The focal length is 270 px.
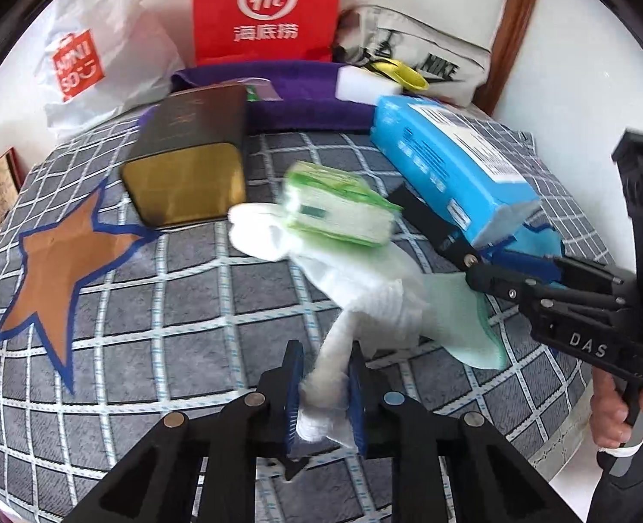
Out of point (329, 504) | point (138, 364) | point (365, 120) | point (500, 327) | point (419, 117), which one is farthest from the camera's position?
point (365, 120)

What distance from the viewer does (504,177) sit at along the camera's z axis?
0.530ft

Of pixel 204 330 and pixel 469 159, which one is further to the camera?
pixel 469 159

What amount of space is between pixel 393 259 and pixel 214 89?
19.9 cm

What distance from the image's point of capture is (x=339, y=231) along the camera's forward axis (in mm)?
122

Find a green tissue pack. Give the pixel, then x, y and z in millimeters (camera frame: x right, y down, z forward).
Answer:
(340, 211), at (8, -23, 118)

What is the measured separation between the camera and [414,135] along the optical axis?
194mm

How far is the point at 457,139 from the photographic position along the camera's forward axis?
179 millimetres

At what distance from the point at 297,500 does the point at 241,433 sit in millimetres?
69

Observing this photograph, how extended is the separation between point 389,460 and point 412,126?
0.233m

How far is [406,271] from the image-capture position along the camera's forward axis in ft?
0.425

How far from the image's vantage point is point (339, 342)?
103 mm

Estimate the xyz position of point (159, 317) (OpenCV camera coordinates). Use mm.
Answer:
(-91, 30, 125)

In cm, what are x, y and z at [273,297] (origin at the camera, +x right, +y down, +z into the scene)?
(-2.6, 2.0, 14.3)

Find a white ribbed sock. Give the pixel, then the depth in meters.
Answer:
(369,297), 0.116 meters

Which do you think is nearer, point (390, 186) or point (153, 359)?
point (153, 359)

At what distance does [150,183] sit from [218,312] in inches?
3.56

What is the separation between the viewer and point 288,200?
11.9 centimetres

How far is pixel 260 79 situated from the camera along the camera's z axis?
1.079 ft
